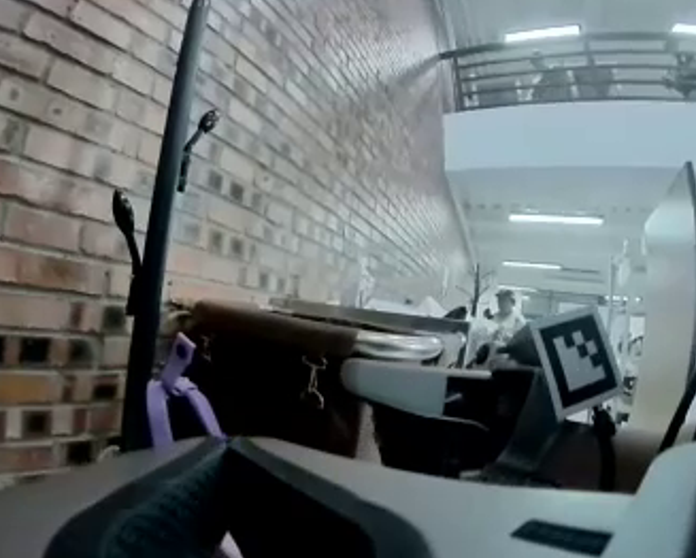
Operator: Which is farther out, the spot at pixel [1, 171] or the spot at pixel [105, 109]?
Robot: The spot at pixel [105, 109].
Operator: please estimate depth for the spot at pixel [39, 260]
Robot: 307 millimetres.
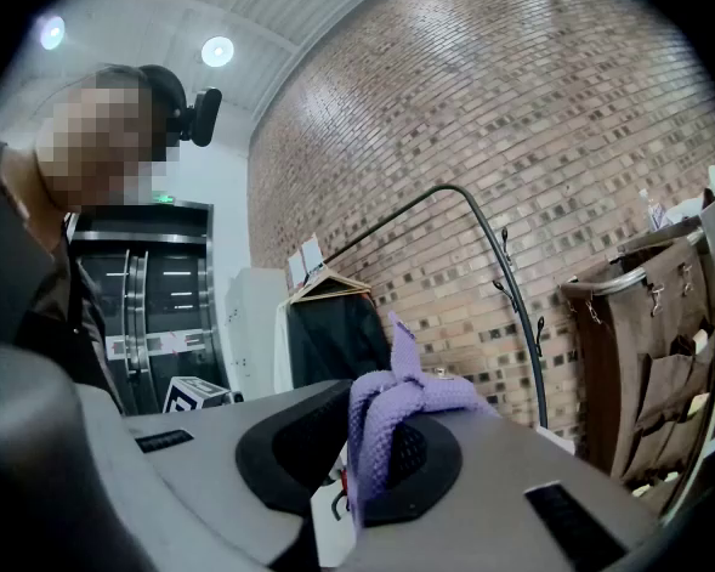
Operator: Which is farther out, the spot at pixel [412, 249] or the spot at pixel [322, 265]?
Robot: The spot at pixel [322, 265].
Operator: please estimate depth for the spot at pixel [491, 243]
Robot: 490 millimetres.
